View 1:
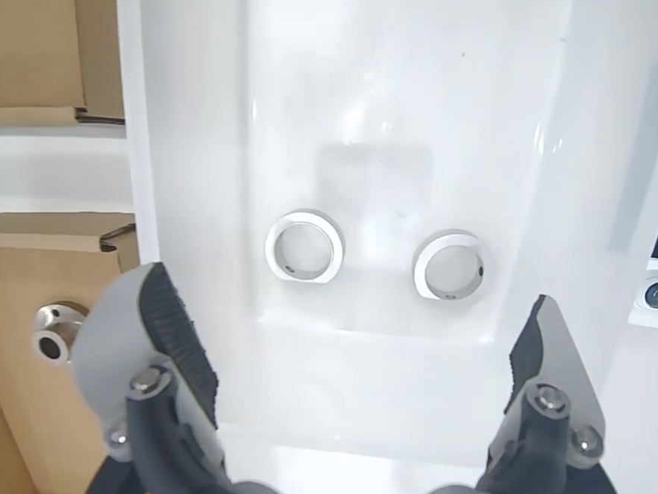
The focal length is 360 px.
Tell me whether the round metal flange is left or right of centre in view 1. left
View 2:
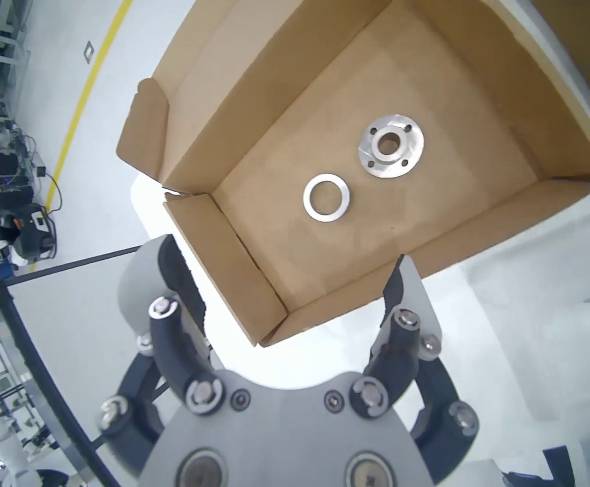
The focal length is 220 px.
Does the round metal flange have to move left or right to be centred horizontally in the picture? left
